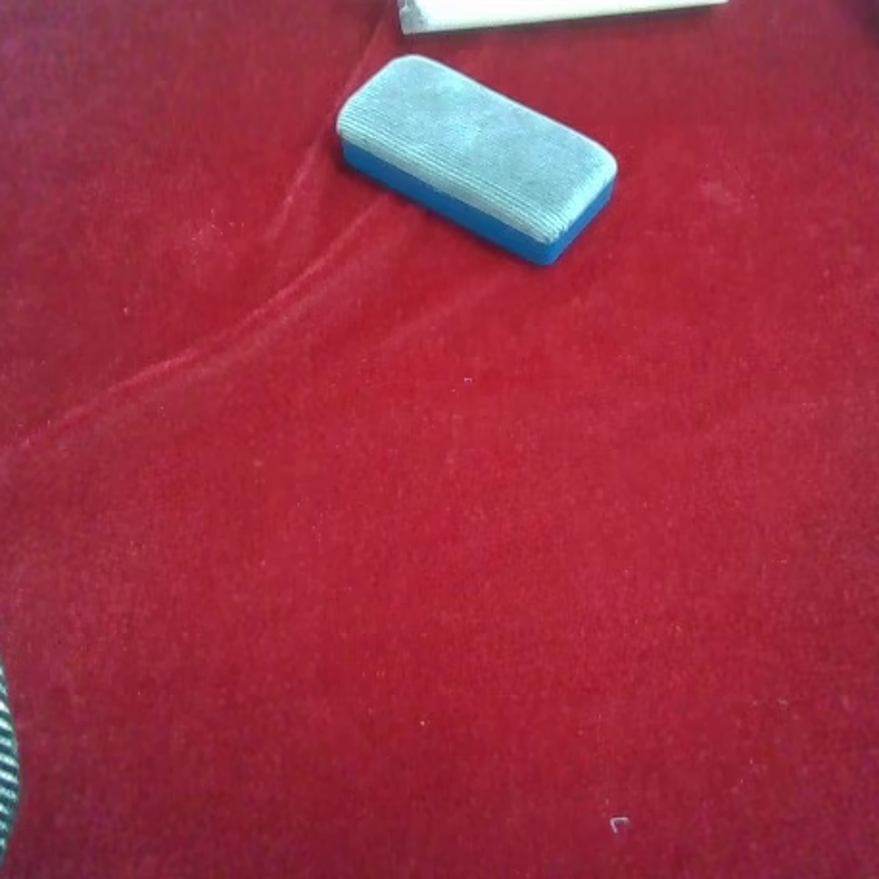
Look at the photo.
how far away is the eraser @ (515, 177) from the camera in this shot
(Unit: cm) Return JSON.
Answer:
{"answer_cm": 46.8}
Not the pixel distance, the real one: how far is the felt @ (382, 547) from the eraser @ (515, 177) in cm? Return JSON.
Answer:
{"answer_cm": 16.4}
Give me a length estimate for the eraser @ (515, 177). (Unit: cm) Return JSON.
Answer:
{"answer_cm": 11.4}
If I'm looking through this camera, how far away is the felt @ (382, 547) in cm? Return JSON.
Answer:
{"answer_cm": 39.9}
